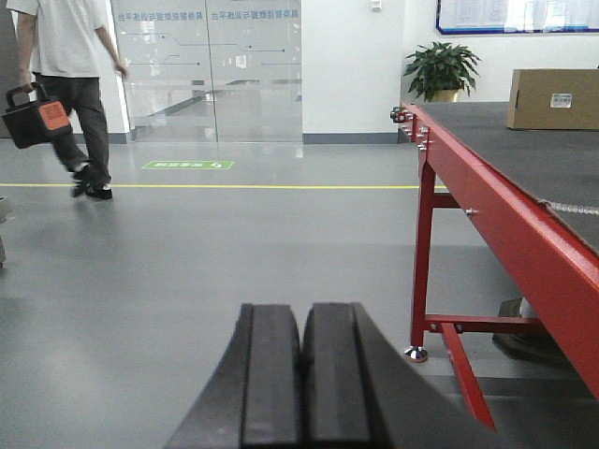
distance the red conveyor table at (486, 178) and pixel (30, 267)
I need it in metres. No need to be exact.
2.1 m.

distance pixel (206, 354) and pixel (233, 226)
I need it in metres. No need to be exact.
1.1 m.

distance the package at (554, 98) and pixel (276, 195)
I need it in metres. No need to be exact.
2.0 m.

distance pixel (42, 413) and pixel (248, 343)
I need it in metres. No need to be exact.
1.5 m.

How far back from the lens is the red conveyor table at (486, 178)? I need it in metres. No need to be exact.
0.8 m.

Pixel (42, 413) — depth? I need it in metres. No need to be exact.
1.3 m.

